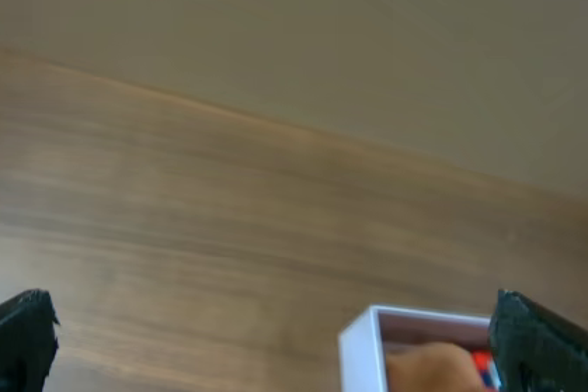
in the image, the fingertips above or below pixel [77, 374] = Above
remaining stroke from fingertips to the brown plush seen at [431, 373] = 22 cm
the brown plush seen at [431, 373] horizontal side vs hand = Right
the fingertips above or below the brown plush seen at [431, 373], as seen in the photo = Above
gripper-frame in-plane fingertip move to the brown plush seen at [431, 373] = 15 cm right, then 30 cm down
